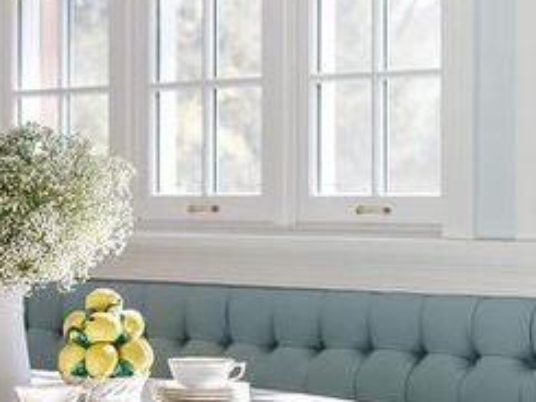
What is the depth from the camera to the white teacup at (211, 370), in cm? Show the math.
Opposite edges: (169, 373), (245, 373)
Physical size across the view ≈ 11.7 cm
Size in pixels = 245 - 169 = 76 px
Focal length ≈ 2020 px
Depth = focal length * physical size / size in pixels = 2020 * 11.7 / 76 = 311.0 cm
